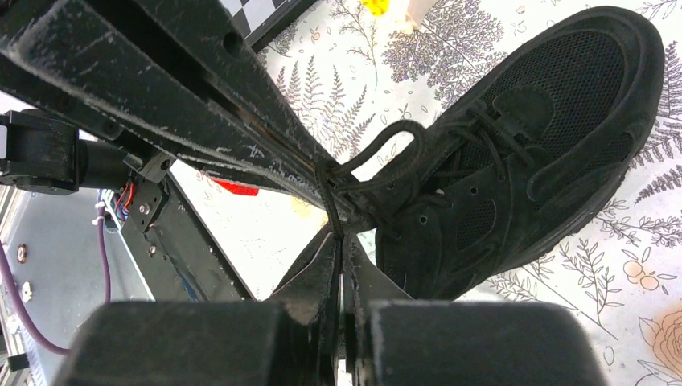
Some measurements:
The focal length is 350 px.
Looking at the gripper, is the black-and-white checkerboard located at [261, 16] off to its left or its right? Use a full sentence.
With the gripper as reference, the black-and-white checkerboard sits to the left.
What is the projected distance from the fingertips to the black-and-white checkerboard along the approach direction? Use a full sentence.
In the gripper's forward direction, the gap from the tips to the black-and-white checkerboard measures 28.4 cm.
Compared with the jaws, is the all-black low-top sneaker on the left or the right? Use a full sentence.
Relative to the gripper, the all-black low-top sneaker is on the right.
If we only count the gripper's forward direction, how far is the all-black low-top sneaker from the fingertips? Use a full sentence.
Counting only the direction the gripper points, the all-black low-top sneaker is ahead of the jaw tips by 5.0 cm.
